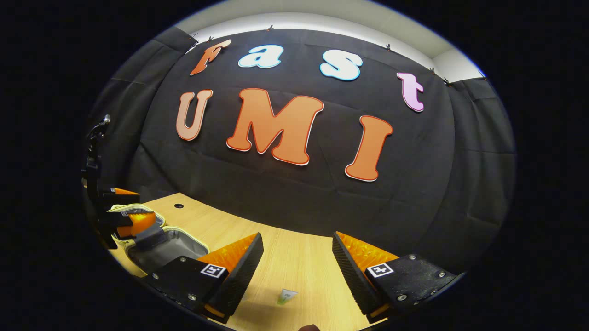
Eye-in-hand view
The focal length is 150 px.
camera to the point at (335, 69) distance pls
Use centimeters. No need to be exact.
Roughly 46 cm

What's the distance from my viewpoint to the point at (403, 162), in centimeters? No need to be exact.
Roughly 54 cm

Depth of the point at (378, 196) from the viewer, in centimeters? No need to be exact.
Roughly 60 cm

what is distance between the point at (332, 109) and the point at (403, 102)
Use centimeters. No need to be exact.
Roughly 36 cm

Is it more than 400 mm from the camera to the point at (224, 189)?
Yes

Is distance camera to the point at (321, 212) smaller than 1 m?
Yes

